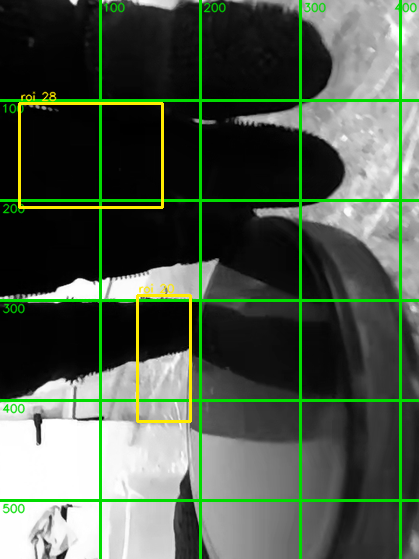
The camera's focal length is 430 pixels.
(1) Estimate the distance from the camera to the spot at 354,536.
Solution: 7.1 cm
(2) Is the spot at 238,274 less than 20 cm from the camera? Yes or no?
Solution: Yes
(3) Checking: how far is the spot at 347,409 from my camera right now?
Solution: 7.0 cm
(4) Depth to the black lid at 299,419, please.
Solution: 8.3 cm
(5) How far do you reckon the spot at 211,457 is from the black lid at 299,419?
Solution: 4.1 cm
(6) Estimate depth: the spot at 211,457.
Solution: 11.5 cm
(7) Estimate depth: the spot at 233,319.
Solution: 11.4 cm
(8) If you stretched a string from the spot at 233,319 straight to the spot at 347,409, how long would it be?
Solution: 4.8 cm
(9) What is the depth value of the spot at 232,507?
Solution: 10.2 cm
